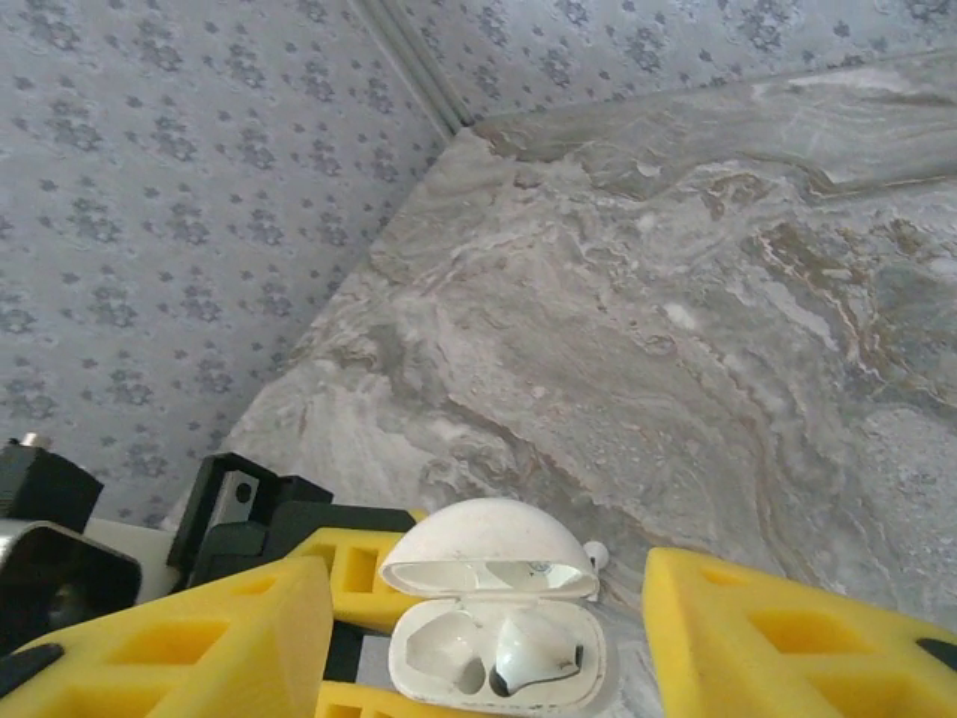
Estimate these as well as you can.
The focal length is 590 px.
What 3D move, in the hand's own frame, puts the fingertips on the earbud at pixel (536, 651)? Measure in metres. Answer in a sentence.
You'd move 0.01 metres to the right, 0.03 metres down and 0.01 metres forward.
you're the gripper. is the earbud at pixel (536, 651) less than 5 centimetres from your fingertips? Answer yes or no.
Yes
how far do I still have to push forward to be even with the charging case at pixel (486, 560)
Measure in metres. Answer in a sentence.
Moving straight along its axis, the tool tip reaches the level of the charging case at pixel (486, 560) after 0.02 metres.
